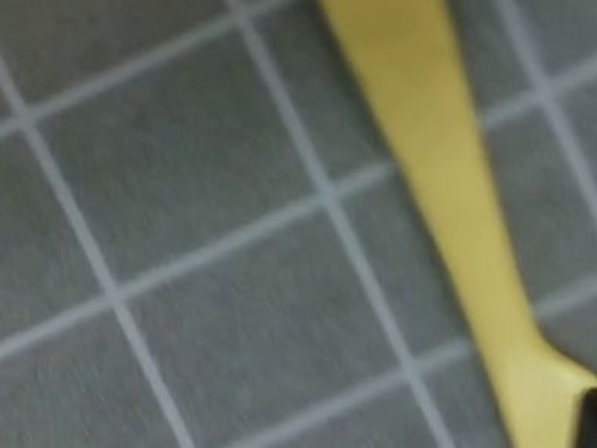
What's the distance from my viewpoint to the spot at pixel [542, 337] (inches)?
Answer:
7.3
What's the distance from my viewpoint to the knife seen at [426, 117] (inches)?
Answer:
7.2
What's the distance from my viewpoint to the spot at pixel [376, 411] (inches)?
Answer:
7.4
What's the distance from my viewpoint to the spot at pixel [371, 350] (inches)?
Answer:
7.4
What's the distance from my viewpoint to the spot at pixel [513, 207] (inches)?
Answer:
7.3
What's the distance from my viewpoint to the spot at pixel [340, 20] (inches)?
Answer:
7.1
